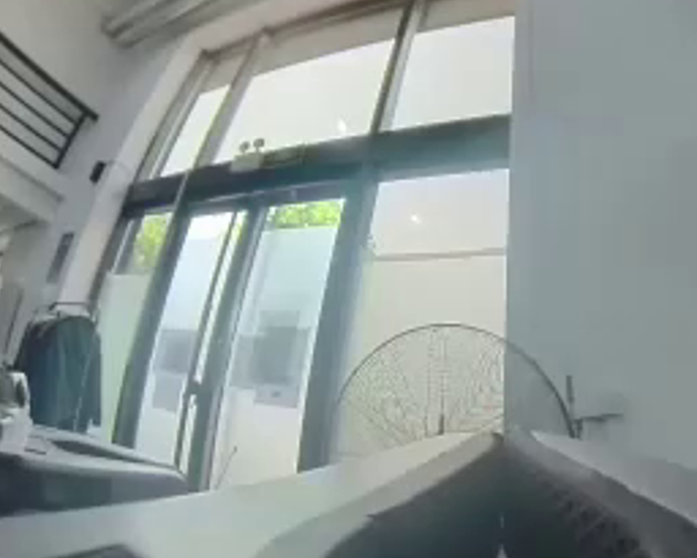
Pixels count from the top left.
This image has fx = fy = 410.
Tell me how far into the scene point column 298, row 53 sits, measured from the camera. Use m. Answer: 3.924 metres from the camera.
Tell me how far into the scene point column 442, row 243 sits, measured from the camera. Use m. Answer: 2.285 metres from the camera.
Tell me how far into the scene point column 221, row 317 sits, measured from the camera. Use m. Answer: 2.957 metres from the camera.
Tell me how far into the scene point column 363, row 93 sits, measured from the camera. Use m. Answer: 3.122 metres from the camera.
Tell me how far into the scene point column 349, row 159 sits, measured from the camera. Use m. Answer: 2.782 metres from the camera.
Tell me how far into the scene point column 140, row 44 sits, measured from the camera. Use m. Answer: 5.173 metres from the camera.
